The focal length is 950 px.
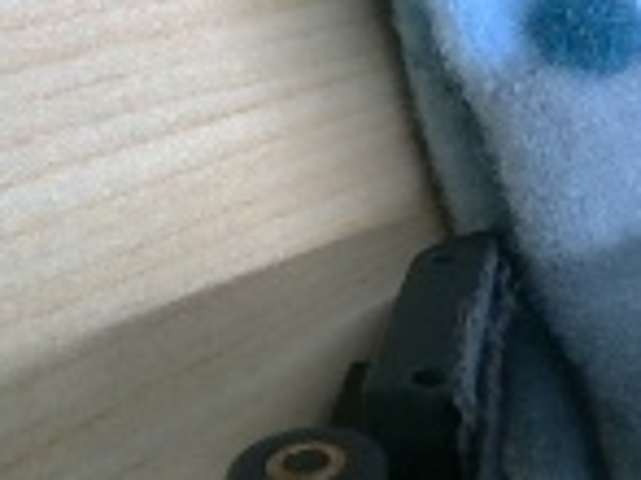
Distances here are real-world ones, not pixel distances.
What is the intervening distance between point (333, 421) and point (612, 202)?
0.040 metres

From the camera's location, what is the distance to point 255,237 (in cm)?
10.0

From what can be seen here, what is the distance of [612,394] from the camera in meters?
0.100

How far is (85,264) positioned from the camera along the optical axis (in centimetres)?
9.1

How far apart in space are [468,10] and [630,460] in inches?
2.12

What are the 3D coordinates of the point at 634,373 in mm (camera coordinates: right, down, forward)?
(35, 15, 101)

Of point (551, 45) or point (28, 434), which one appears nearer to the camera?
point (28, 434)

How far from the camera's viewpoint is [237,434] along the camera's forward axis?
9.4 cm

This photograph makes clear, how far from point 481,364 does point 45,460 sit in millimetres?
37

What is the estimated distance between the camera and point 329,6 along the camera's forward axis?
0.112 m

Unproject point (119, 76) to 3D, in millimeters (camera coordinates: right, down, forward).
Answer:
(-18, -15, 97)

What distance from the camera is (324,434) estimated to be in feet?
0.227

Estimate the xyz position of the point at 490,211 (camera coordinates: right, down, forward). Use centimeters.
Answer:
(2.0, -0.3, 11.0)

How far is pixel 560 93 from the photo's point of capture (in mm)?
106

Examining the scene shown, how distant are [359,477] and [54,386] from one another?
33mm

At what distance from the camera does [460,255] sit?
0.310 ft

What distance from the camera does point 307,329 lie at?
0.101 m

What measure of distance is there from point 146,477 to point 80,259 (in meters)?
0.020

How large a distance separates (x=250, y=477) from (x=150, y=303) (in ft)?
0.100
